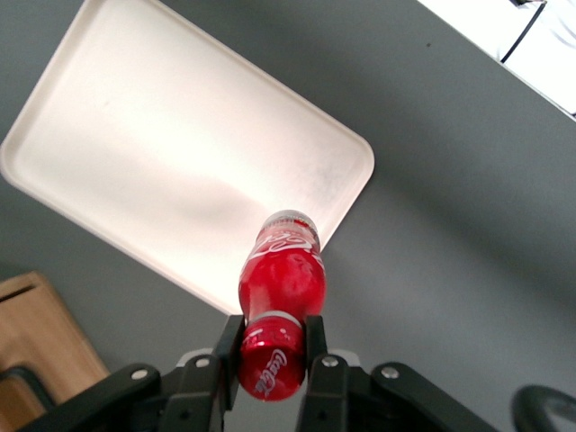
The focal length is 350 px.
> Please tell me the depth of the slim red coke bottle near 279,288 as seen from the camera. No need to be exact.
0.16 metres.
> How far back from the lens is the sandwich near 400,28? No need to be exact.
This image doesn't seem to have a sandwich in it.
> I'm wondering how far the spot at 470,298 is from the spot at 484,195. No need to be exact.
0.14 metres.
